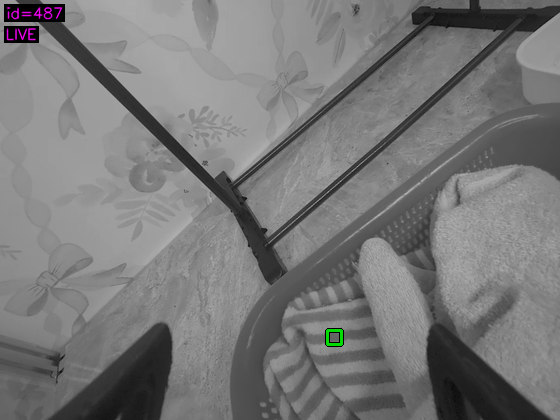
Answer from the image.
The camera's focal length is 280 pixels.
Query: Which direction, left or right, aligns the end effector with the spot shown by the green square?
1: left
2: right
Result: 2
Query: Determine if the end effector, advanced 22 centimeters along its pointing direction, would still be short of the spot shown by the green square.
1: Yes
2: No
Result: 2
